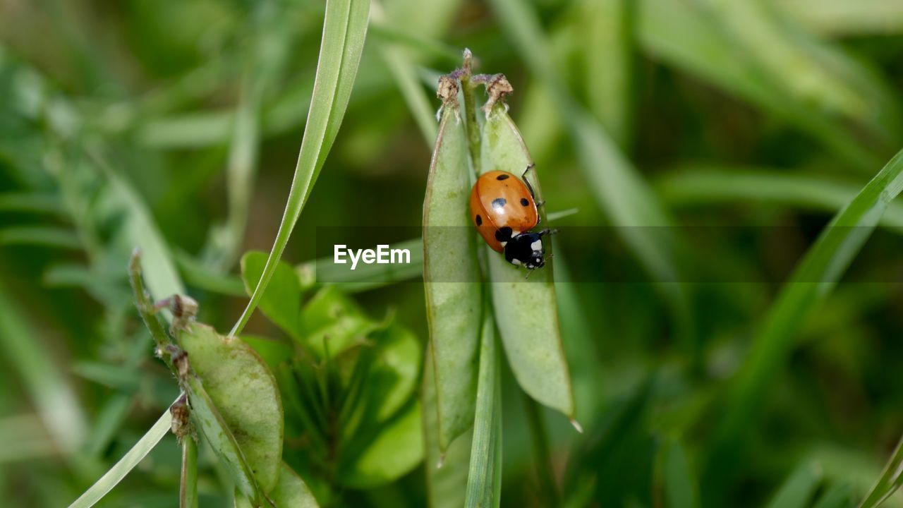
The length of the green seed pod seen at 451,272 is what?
27 millimetres.
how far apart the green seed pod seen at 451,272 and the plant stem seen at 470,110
12 millimetres.
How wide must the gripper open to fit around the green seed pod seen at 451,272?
4 millimetres.
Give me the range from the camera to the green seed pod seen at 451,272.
81 millimetres.
